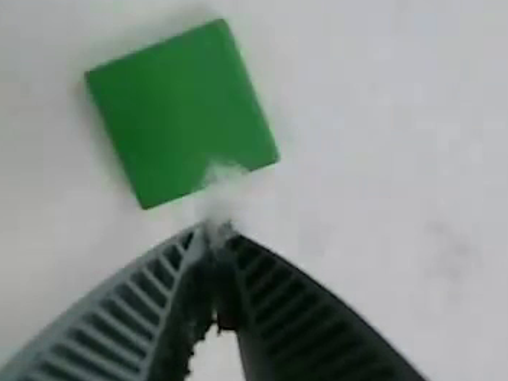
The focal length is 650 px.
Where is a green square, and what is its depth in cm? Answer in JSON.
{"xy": [181, 113], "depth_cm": 15.8}
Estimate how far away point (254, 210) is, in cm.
16.3
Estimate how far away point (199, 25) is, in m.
0.156
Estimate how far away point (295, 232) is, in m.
0.163
